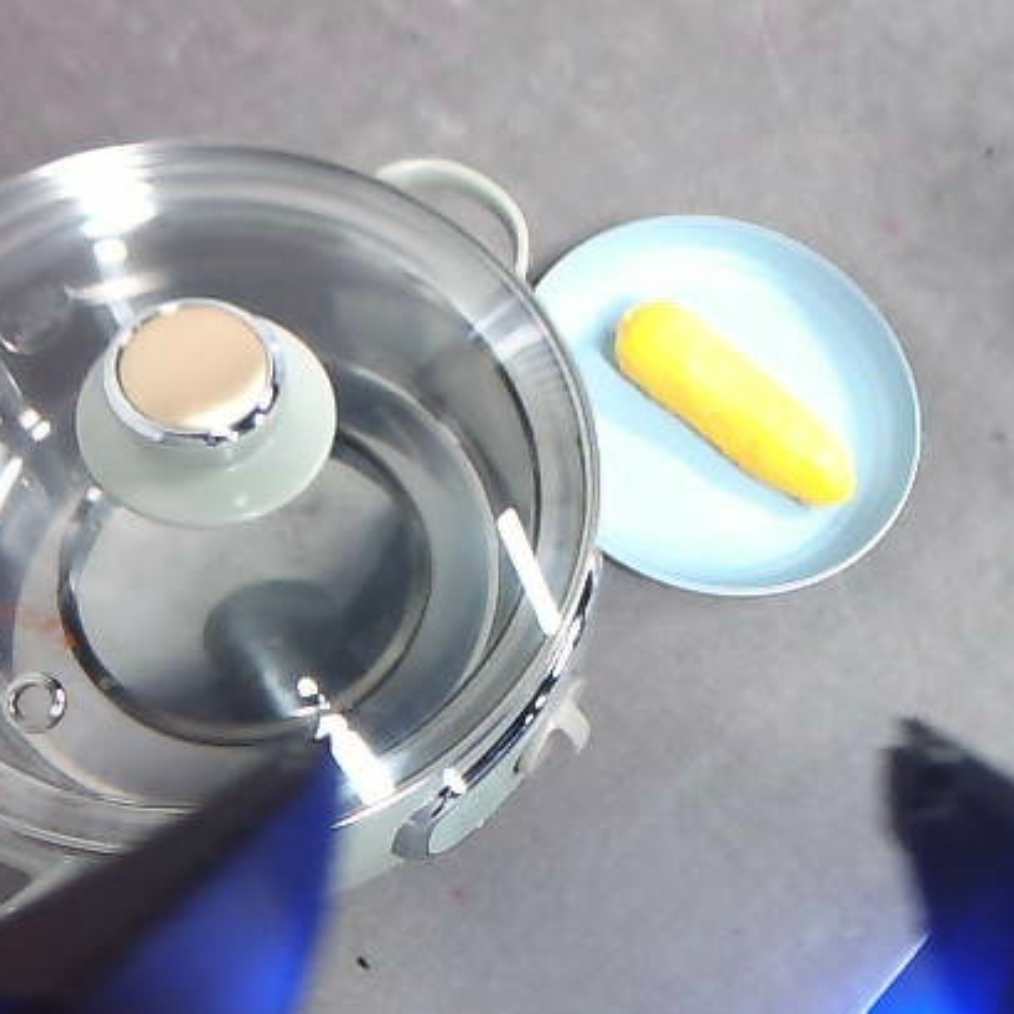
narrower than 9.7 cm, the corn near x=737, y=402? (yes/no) Yes.
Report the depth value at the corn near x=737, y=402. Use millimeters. Approximately 514 mm.
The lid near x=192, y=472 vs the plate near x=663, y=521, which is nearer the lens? The lid.
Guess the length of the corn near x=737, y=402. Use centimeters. Approximately 13.5 cm.
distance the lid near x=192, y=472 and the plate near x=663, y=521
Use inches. Approximately 9.7 in.
